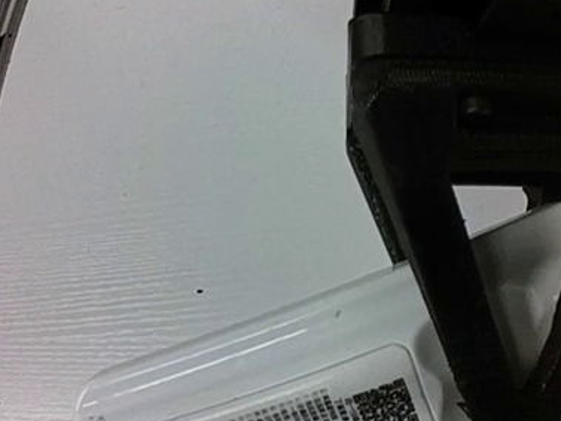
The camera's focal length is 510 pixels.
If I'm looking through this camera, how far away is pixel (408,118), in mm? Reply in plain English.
The camera sees pixel (408,118) at a depth of 77 millimeters.
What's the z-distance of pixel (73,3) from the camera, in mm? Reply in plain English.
The camera is separated from pixel (73,3) by 358 millimeters.
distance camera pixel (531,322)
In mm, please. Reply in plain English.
The estimated depth of pixel (531,322) from the camera is 94 millimeters.
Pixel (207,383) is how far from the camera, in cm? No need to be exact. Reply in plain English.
Looking through the camera, pixel (207,383) is about 10 centimeters away.
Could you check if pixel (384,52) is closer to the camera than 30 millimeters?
No
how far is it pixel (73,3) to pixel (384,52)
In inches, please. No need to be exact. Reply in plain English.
The distance from pixel (73,3) to pixel (384,52) is 14 inches.
